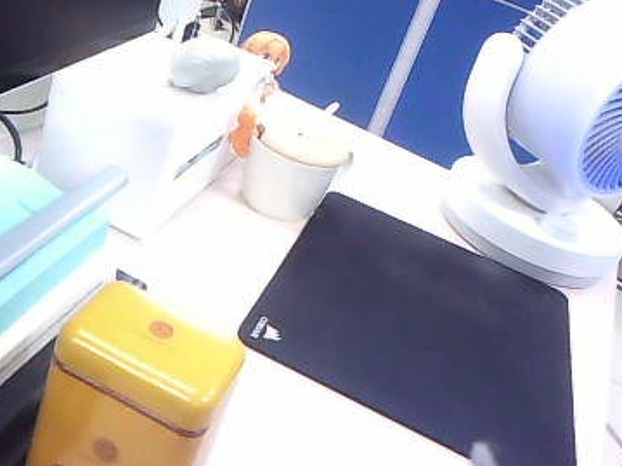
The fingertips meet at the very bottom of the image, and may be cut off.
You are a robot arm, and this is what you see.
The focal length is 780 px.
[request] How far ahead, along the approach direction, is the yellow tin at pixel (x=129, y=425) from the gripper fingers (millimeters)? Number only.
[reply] 197
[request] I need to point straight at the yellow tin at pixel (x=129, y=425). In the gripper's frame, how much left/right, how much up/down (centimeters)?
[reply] left: 4.7 and down: 22.0
